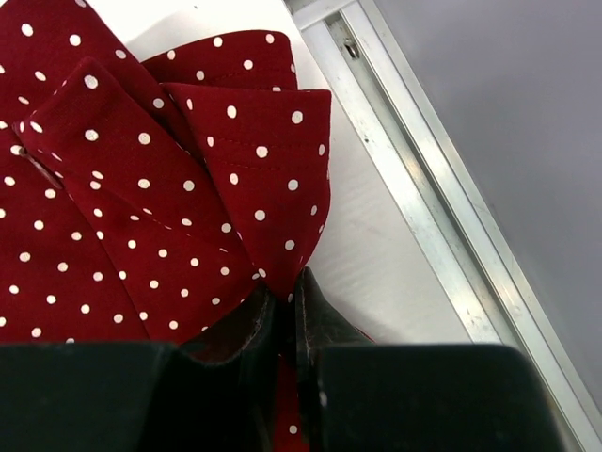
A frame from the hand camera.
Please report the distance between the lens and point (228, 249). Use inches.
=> 5.3 in
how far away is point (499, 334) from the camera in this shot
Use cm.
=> 17.5 cm
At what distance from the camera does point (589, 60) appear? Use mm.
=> 106 mm
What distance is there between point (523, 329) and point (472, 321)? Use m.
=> 0.026 m
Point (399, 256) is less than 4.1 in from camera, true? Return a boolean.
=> false
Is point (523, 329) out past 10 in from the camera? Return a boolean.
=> false
